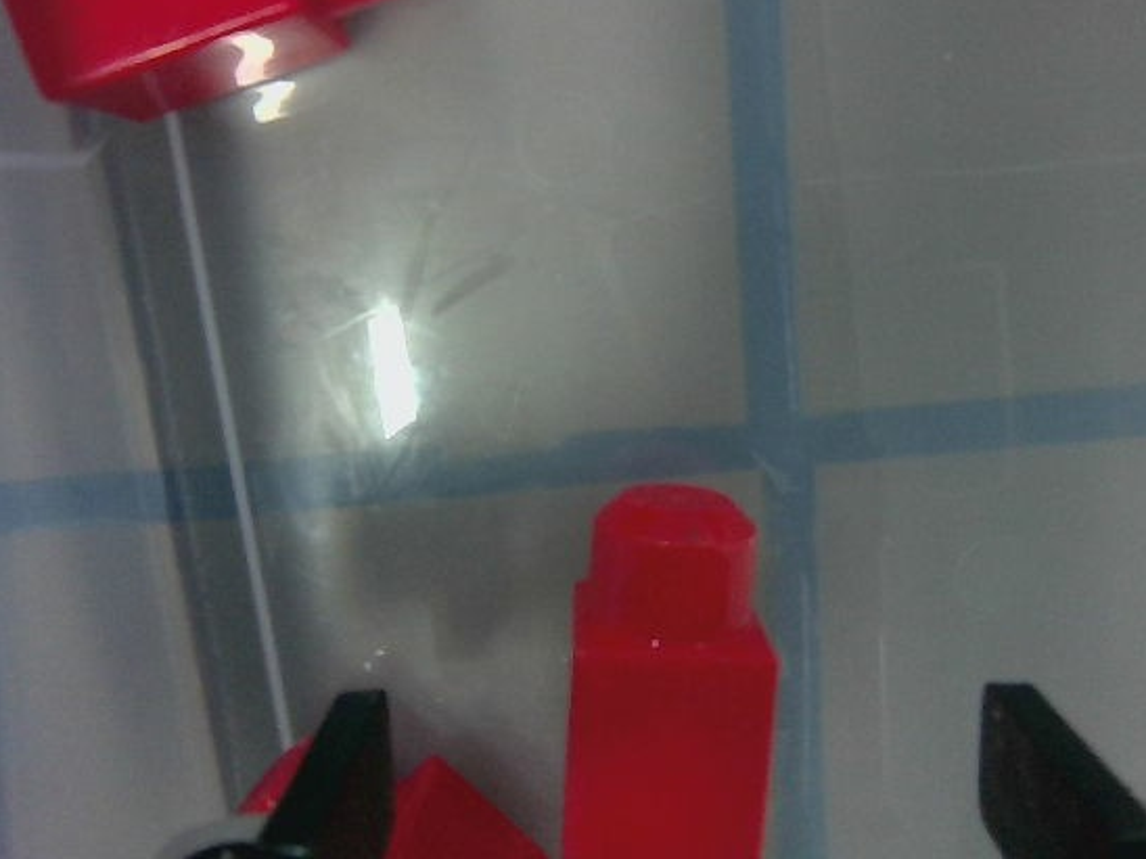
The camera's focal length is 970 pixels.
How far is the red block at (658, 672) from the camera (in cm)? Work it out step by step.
Physical size ≈ 3.1 cm
Opposite edges: (571, 669), (778, 677)
Size in the image = √((778 - 571)² + (677 - 669)²) = 207 px
Distance from the camera = focal length × physical size / size in the image = 970 × 3.1 / 207 = 14.5 cm
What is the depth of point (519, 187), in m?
0.17
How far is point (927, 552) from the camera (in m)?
0.18
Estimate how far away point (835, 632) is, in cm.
18.4
